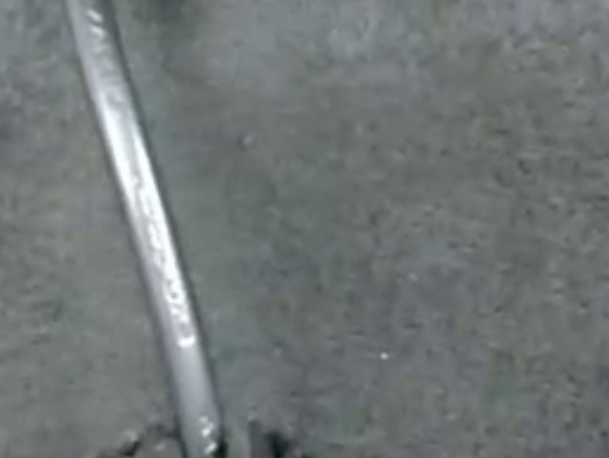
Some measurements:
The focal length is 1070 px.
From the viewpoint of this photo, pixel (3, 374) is 162 millimeters away.
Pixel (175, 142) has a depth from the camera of 163 millimeters.
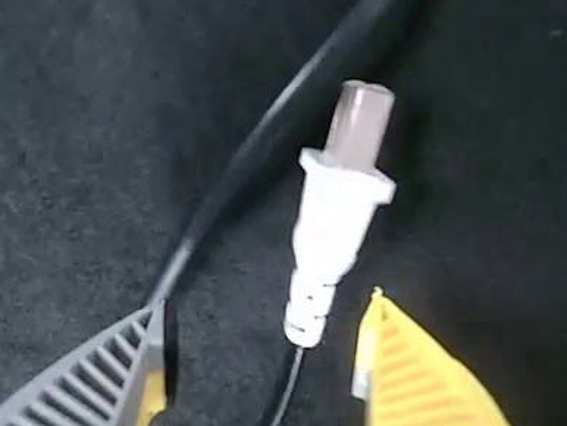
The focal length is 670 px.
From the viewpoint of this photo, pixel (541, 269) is 157 millimeters away.
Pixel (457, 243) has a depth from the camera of 154 millimeters.
